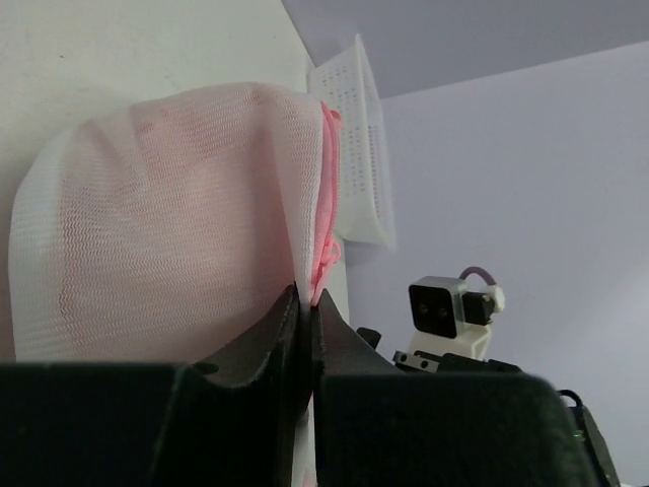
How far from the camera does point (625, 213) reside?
0.722 m

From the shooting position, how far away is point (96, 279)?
154 millimetres

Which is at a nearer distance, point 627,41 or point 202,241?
point 202,241

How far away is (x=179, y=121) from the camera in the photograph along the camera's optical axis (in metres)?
0.177

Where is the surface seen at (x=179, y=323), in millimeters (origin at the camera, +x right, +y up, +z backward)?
(-58, -31, -159)

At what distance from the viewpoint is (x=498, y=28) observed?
2.325 ft

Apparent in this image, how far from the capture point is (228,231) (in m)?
0.172

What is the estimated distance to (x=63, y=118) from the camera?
218 mm

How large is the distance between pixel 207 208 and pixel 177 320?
0.049m

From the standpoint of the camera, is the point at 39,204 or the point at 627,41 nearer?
the point at 39,204

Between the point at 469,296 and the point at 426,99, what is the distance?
697 mm

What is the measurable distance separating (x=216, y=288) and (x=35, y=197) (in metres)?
0.081

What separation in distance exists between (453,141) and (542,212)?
0.750 ft

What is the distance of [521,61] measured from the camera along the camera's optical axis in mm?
802

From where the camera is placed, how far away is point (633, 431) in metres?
0.666

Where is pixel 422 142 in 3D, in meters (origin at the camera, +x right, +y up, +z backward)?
(0.217, 0.226, -0.864)

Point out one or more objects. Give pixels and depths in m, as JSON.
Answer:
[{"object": "bag", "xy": [162, 228], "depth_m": 0.167}]

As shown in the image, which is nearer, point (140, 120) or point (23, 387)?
point (23, 387)
